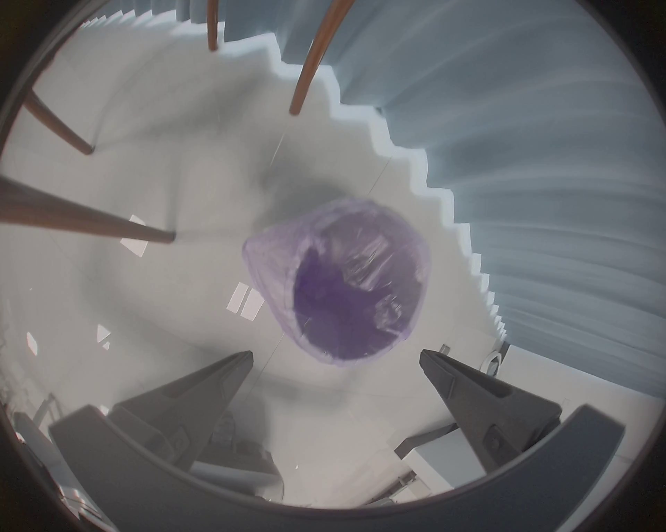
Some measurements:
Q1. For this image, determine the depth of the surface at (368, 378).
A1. Approximately 23.4 inches.

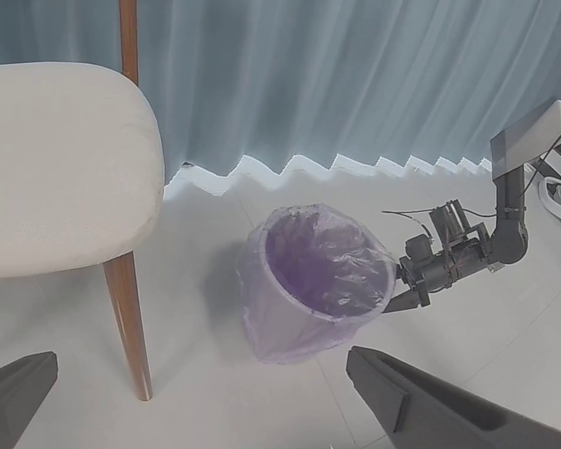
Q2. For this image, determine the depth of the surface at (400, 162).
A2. Approximately 51.0 inches.

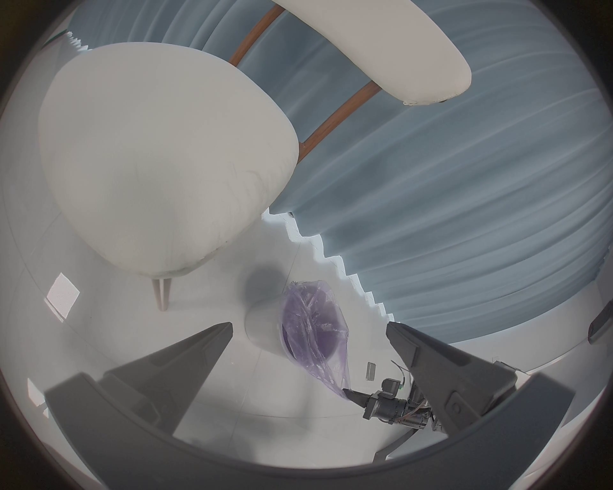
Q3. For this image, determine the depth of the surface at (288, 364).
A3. Approximately 22.3 inches.

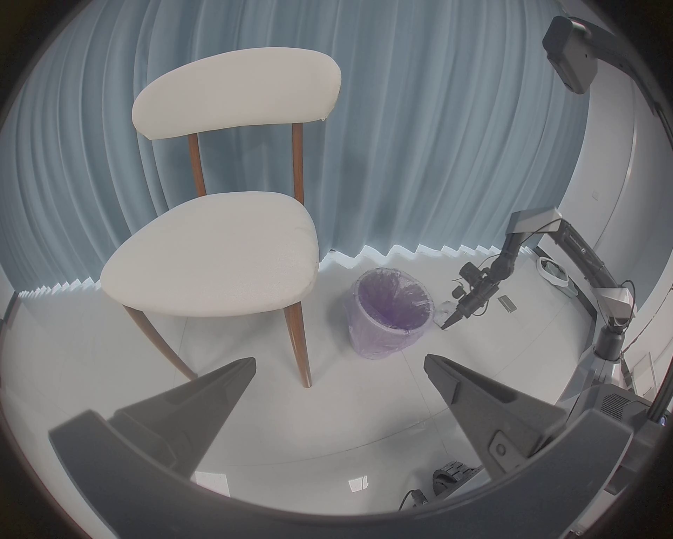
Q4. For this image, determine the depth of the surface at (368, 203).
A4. Approximately 30.5 inches.

